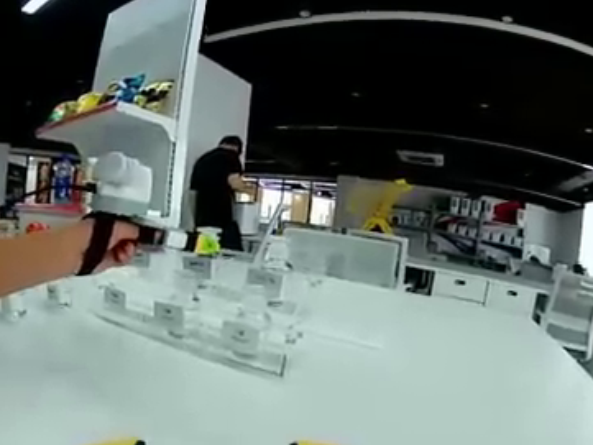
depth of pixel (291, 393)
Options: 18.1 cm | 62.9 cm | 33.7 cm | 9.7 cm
33.7 cm

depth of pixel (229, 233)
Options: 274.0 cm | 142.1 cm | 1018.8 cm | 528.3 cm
274.0 cm

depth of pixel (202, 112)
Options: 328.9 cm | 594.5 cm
328.9 cm

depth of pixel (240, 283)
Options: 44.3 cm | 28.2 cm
44.3 cm

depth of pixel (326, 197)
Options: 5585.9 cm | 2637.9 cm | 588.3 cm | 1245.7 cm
588.3 cm

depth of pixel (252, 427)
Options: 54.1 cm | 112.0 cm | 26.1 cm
26.1 cm

